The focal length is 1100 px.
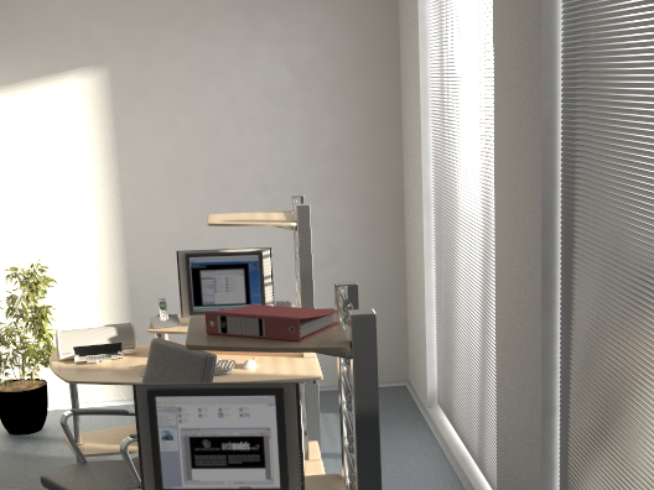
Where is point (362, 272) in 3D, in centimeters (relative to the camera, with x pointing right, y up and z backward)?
(25, -20, -787)

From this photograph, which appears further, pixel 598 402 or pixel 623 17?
pixel 598 402

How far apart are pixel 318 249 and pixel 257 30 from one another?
154cm

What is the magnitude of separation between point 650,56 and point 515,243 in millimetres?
1536

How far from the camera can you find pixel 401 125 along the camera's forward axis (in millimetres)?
7743

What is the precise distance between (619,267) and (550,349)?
2.75ft

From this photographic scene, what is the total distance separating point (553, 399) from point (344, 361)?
113 centimetres

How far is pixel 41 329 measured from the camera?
287 inches

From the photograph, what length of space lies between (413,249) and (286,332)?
4.37m

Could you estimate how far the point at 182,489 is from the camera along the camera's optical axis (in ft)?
11.4

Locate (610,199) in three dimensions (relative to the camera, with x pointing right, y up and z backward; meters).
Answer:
(0.94, 0.15, -3.63)

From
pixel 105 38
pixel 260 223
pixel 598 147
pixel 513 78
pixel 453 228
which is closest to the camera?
pixel 598 147

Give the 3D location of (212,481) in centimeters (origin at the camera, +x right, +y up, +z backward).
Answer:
(-36, -75, -345)

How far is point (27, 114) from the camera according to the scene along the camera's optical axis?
7534 mm

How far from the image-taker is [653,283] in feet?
10.7

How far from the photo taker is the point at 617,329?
3590 millimetres

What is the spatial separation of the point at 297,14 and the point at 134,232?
1.85 m

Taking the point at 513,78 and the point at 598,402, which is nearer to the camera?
the point at 598,402

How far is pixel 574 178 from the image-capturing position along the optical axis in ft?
13.2

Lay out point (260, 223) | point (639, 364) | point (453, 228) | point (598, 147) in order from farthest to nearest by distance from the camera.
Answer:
point (453, 228) → point (260, 223) → point (598, 147) → point (639, 364)

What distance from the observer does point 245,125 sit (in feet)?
25.1

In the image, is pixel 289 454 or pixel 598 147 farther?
pixel 598 147

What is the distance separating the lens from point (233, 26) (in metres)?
7.56
